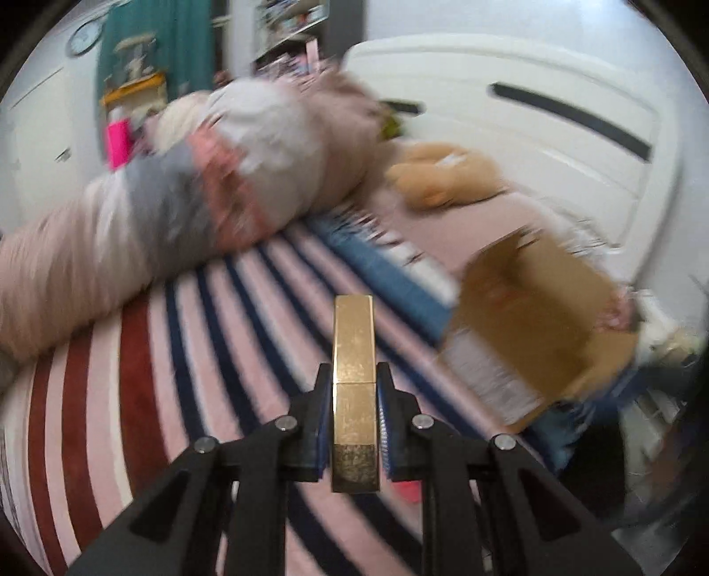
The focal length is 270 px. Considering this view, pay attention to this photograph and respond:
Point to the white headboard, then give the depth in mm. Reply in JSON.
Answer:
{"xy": [532, 110], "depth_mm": 508}

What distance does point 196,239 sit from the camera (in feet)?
1.475

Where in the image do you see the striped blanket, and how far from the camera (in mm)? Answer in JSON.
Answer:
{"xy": [177, 377], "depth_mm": 318}

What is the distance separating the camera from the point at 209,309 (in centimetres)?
42.4

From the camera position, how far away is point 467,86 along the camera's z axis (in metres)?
0.637

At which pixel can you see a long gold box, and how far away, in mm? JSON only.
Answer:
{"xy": [353, 355], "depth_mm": 113}

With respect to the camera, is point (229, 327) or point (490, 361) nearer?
point (490, 361)

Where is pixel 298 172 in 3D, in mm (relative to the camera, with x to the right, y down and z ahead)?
(-108, -252, 488)

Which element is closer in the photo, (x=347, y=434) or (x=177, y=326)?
(x=347, y=434)

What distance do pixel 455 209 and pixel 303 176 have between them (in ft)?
1.068

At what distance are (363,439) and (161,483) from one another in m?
0.073

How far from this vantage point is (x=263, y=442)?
7.0cm

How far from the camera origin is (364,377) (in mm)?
107

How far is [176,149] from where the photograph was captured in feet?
1.347

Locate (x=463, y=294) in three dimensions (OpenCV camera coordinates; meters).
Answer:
(0.104, -0.005, 0.244)

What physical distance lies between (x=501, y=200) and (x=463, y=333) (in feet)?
1.450

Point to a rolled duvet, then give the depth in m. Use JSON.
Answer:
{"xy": [200, 199], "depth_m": 0.424}

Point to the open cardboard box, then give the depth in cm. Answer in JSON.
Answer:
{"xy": [532, 328], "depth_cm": 18.7}

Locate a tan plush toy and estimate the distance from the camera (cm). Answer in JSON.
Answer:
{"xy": [443, 177], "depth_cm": 51.0}

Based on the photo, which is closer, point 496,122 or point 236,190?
point 236,190

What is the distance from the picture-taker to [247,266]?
51.4 cm

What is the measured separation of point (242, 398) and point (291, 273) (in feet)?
0.855

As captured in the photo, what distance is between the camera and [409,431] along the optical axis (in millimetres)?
81
